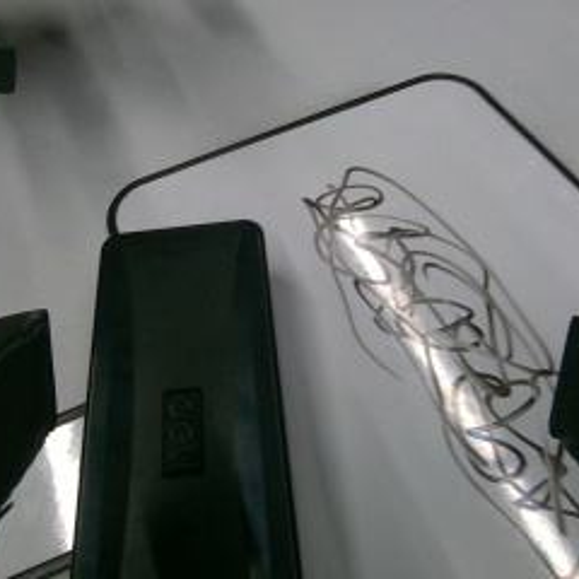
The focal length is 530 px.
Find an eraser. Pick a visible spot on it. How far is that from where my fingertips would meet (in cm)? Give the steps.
Where the fingertips would meet: pixel (289, 320), depth ≈ 11.2 cm
Eraser: pixel (184, 408), depth ≈ 12.7 cm
Ahead = object depth − fingertip depth = 12.7 − 11.2 = 1.5 cm
Right of the fingertips ≈ -2.4 cm
Down from the fingertips ≈ 2.3 cm
Straight-line distance = √(ahead² + right² + down²) = √(1.5² + (-2.4)² + 2.3²) = 3.6 cm
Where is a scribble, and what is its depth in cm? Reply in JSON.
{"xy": [437, 351], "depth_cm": 15.9}
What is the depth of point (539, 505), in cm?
13.4
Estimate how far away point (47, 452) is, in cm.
15.5
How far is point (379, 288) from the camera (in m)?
0.172
